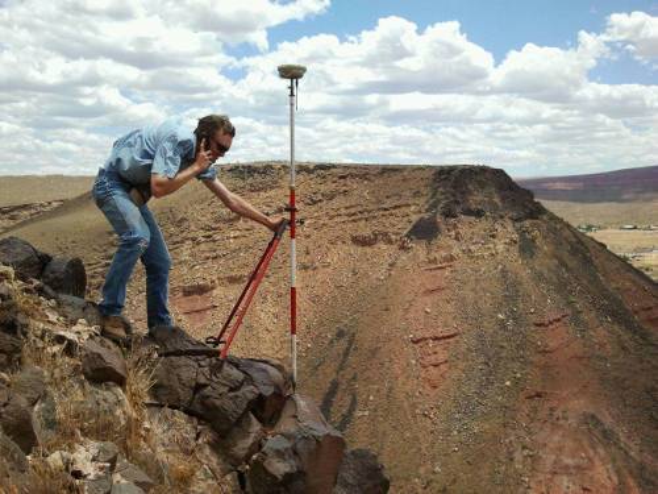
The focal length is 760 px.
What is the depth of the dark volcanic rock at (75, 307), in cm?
651.2
